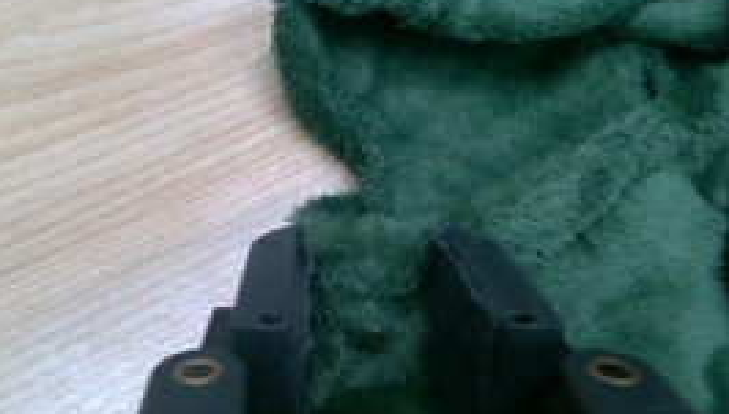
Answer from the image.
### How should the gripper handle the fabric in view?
Pinch a fold firmly and lift slowly.

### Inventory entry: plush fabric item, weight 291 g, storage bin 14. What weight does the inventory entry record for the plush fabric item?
The inventory entry records a weight of 291 g.

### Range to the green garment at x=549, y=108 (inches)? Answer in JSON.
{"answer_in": 5.4}

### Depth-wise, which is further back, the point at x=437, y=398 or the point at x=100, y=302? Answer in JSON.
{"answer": "point at x=100, y=302"}

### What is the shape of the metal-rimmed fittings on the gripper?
Round, like small rings.

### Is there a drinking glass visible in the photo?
No, there is no drinking glass visible in the photo.

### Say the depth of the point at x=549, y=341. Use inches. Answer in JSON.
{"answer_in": 2.8}

